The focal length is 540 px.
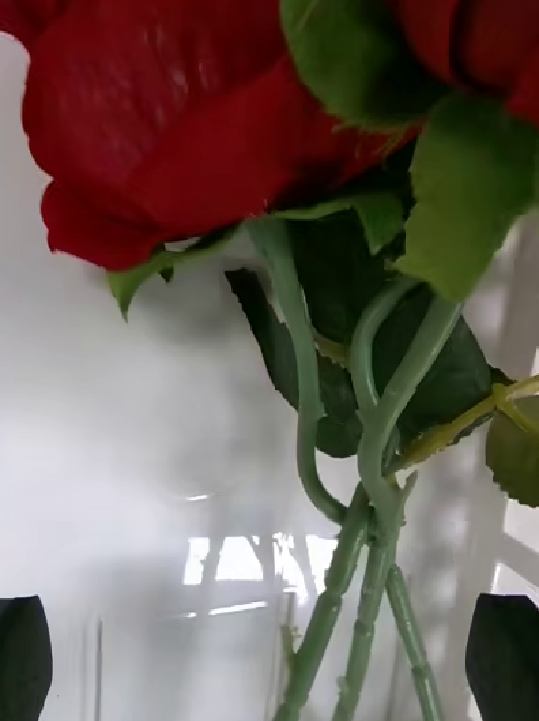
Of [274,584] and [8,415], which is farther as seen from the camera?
[274,584]

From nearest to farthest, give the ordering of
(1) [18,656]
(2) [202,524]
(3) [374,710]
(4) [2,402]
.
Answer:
(1) [18,656] → (4) [2,402] → (2) [202,524] → (3) [374,710]

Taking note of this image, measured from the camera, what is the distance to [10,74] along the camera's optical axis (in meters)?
0.11

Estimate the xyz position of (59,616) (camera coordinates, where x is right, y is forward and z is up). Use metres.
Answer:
(-0.059, 0.147, -0.071)

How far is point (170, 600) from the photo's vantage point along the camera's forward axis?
15.8 centimetres

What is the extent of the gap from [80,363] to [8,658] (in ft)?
0.22

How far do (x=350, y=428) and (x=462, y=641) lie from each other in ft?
0.39

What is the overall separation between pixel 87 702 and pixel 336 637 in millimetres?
81

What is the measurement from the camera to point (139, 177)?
3.31 inches

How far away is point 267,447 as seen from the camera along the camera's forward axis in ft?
0.52

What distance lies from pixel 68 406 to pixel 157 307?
3.4 cm

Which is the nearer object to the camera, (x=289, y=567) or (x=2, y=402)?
(x=2, y=402)

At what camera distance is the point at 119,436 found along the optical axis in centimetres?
14.1

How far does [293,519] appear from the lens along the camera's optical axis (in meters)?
0.17

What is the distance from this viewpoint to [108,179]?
0.284 ft

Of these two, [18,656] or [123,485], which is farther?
[123,485]

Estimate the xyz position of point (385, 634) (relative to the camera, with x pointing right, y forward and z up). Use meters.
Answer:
(0.040, 0.189, -0.095)

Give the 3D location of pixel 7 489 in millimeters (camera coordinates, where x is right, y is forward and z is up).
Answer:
(-67, 134, -33)

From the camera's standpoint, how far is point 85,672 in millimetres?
154

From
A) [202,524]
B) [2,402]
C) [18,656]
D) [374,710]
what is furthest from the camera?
[374,710]

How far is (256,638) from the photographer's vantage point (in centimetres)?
17.1

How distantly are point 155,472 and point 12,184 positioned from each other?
0.08 metres

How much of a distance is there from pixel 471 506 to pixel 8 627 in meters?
0.15
